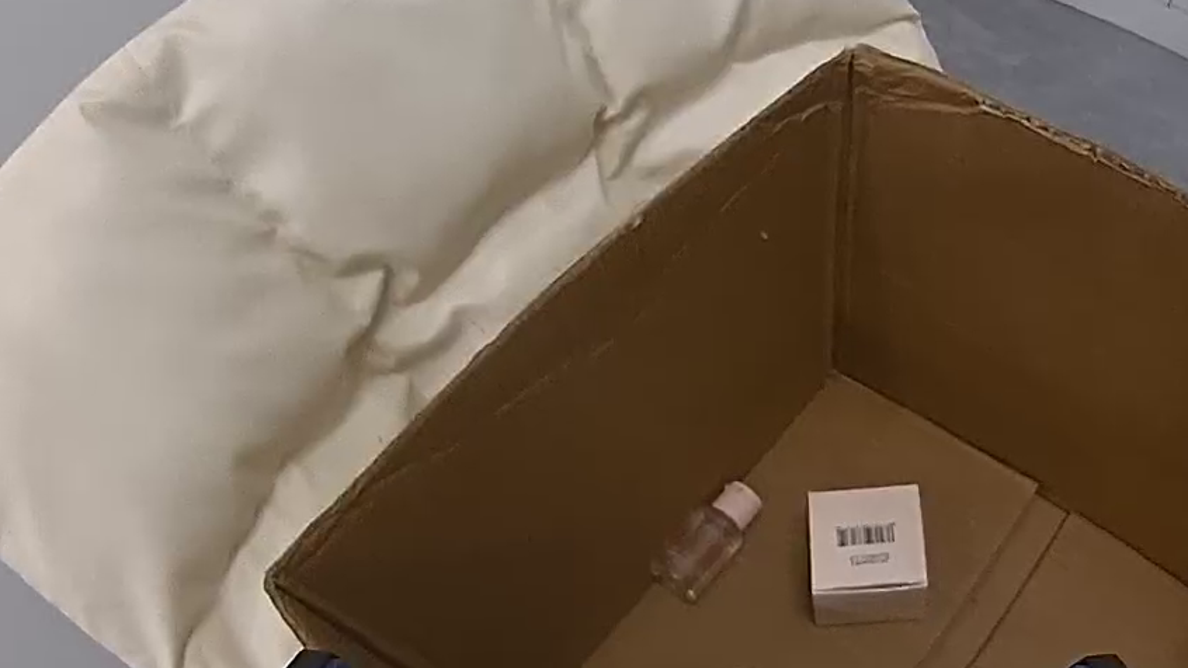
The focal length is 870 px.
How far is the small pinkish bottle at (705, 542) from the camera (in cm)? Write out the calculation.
Actual size ≈ 6.2 cm
Endpoints: (671, 588), (749, 487)
Size in the image = √((749 - 671)² + (588 - 487)²) = 128 px
Depth = focal length × actual size / size in the image = 870 × 6.2 / 128 = 42.1 cm
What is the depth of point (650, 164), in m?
0.418
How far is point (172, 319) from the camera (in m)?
0.273
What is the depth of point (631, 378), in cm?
31.3
